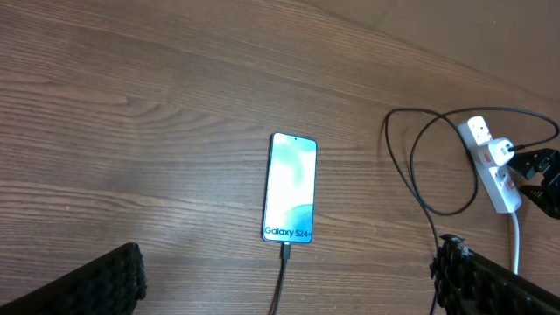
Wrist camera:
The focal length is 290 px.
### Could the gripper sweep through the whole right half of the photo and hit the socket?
yes

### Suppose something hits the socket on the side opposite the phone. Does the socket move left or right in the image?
left

